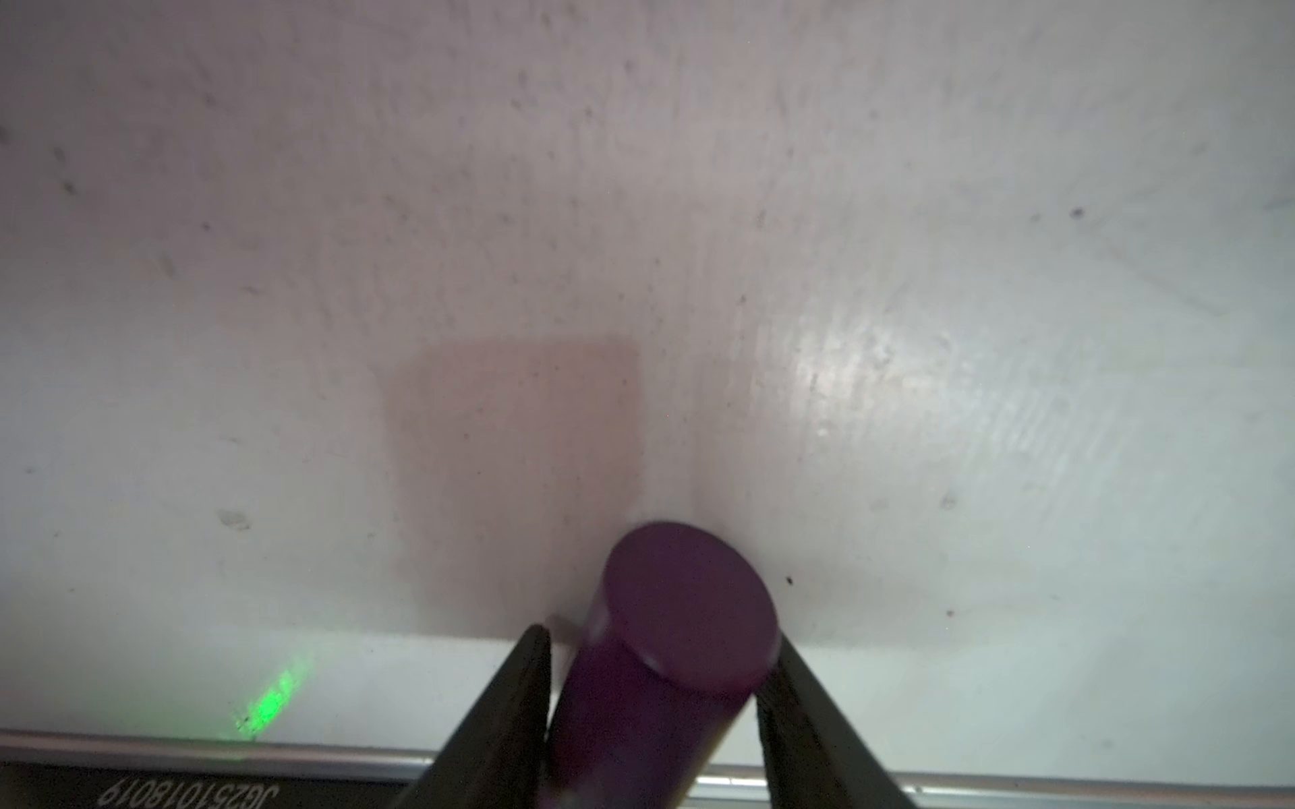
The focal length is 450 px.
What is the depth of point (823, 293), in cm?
6.8
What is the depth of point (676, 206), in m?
0.063
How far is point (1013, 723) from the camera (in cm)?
11.2
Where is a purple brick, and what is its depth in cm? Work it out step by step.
Position in the image: (686, 602)
Edges: (579, 651), (741, 707)
Apparent size = sqrt((741 - 579)^2 + (707 - 651)^2) = 171 px
Real size: about 2.8 cm
Depth = focal length * real size / apparent size = 450 * 2.8 / 171 = 7.4 cm
